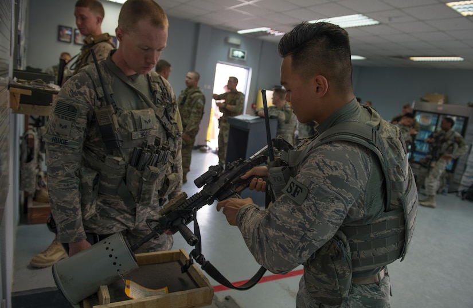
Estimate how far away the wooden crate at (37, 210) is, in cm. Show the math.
Edge pixels: (30, 197), (30, 224)
Actual size ≈ 26.7 cm
Apparent size = 224 - 197 = 27 px
Focal length ≈ 320 px
Distance = focal length × actual size / apparent size = 320 × 26.7 / 27 = 316.4 cm
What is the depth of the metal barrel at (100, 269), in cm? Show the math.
Edge pixels: (57, 287), (128, 244)
Actual size ≈ 28.2 cm
Apparent size = √((128 - 57)² + (287 - 244)²) = 83 px
Distance = focal length × actual size / apparent size = 320 × 28.2 / 83 = 108.7 cm
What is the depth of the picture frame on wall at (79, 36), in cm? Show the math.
Edge pixels: (78, 29), (77, 44)
Actual size ≈ 32.8 cm
Apparent size = √((78 - 77)² + (44 - 29)²) = 15 px
Distance = focal length × actual size / apparent size = 320 × 32.8 / 15 = 699.7 cm
